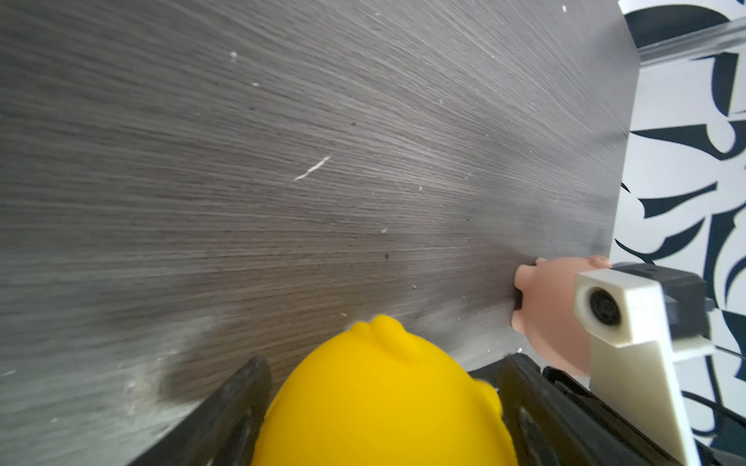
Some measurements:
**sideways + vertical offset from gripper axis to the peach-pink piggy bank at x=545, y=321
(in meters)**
0.160 m to the right and 0.105 m down.

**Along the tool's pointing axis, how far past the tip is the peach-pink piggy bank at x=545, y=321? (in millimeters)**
About 124 mm.

